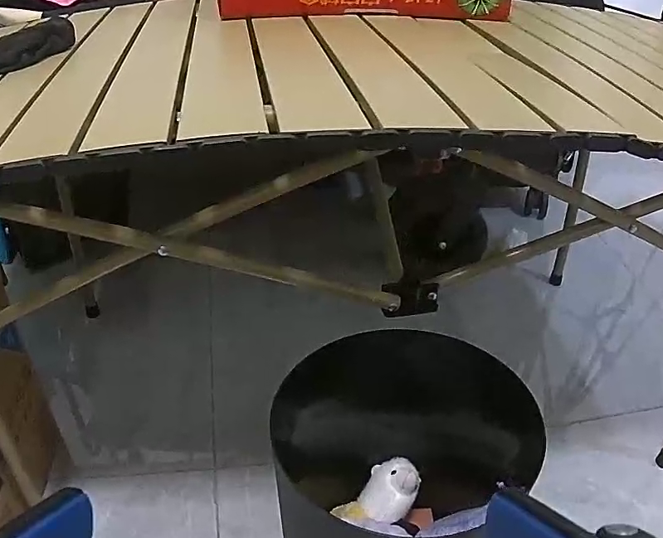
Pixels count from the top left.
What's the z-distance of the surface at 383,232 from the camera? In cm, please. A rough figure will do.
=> 58
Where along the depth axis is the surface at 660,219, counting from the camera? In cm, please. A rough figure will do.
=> 133
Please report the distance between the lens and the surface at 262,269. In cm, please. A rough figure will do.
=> 48
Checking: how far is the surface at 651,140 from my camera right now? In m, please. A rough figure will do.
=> 0.38
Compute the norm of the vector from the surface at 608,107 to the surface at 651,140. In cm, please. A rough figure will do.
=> 6
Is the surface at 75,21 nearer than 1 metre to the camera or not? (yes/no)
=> Yes
